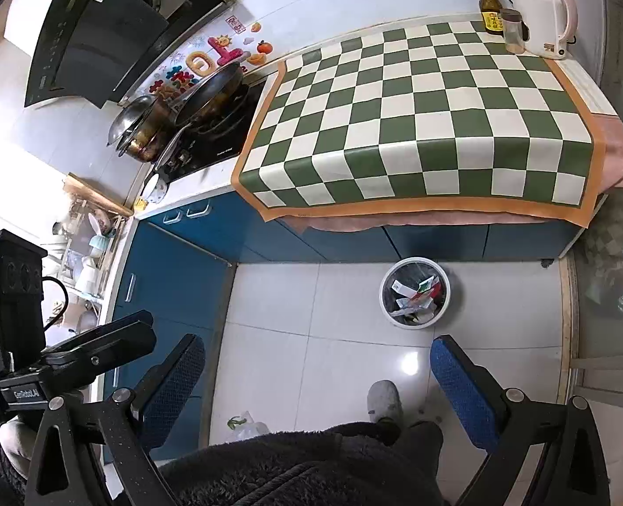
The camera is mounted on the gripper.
How far is the point seen at [245, 427] from me, looking through this camera? Answer in inches.
=> 49.0
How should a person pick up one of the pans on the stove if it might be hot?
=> Hold it by the handle, with a mitt.
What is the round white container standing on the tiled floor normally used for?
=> It is normally used for collecting rubbish.
Straight-line distance, point [312, 233] to point [148, 154]? Answer in inches.
=> 30.7
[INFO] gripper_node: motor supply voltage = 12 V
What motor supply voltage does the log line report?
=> 12 V
From point [136, 289], how far is the point seen at [245, 427]? Answer in inches.
=> 36.6
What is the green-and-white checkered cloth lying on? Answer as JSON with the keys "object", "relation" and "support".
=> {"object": "checkered cloth", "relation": "on", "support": "counter"}
